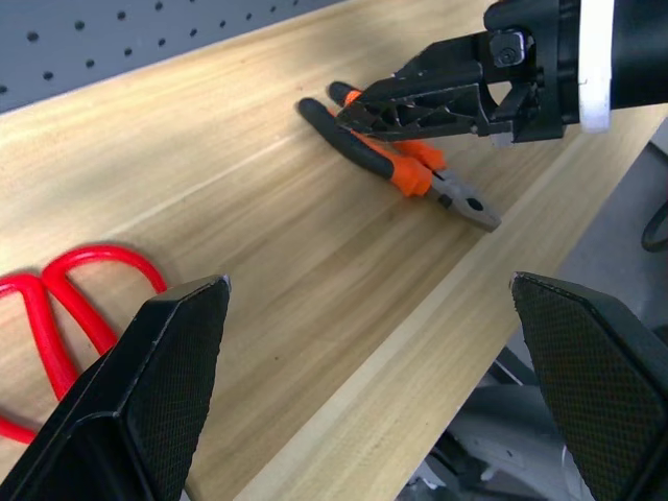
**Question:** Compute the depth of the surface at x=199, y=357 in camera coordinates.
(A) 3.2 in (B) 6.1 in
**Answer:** A

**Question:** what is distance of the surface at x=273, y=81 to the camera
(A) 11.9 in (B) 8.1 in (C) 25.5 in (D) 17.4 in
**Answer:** A

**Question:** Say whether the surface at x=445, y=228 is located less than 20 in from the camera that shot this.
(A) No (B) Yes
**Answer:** B

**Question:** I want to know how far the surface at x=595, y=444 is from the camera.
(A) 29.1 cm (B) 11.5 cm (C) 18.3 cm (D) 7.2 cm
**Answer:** D

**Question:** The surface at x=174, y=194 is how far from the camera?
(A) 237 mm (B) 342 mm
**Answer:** A

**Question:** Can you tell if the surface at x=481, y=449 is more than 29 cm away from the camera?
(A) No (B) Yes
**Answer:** B

